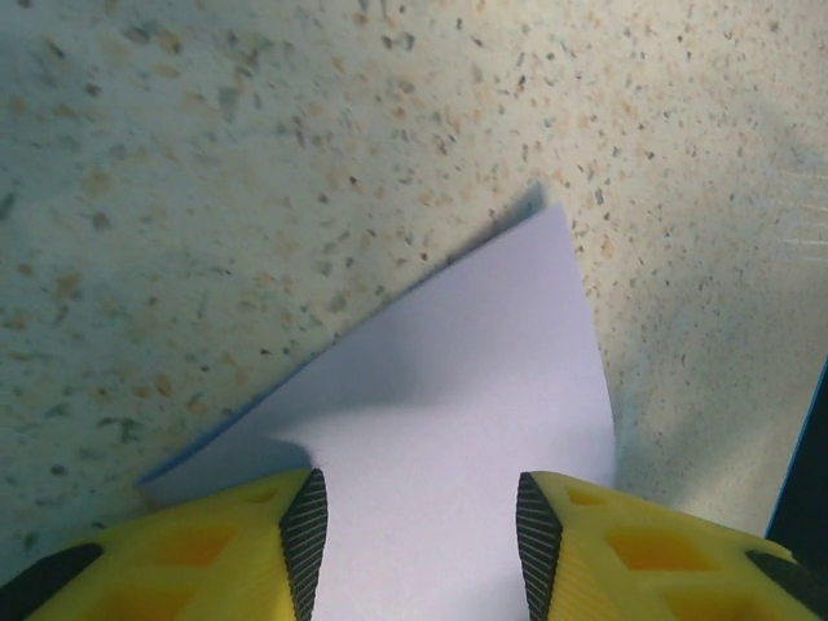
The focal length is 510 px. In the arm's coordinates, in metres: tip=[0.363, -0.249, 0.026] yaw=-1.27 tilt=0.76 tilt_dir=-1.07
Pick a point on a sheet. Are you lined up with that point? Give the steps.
Sheet: at (453, 388)
Where the gripper would land if it went straight down: (371, 459)
Offset right in the image: about 0.024 m
Offset up in the image: about 0.008 m
Image right, in the arm's axes = (cos(yaw), sin(yaw)) = (cos(-1.27), sin(-1.27)) = (0.296, -0.955)
Image up, in the arm's axes = (-sin(yaw), cos(yaw)) = (0.955, 0.296)
Move = offset right * image right + offset up * image up = 0.024 * (0.296, -0.955) + 0.008 * (0.955, 0.296) = (0.015, -0.021) m
Goal = tip + move = (0.363, -0.249) + (0.015, -0.021) = (0.378, -0.270) m
Distance to move = sqrt(0.015^2 + (-0.021)^2) = 0.026 m
Lined up (within 0.02 m)? 0.026 >= 0.02, so no
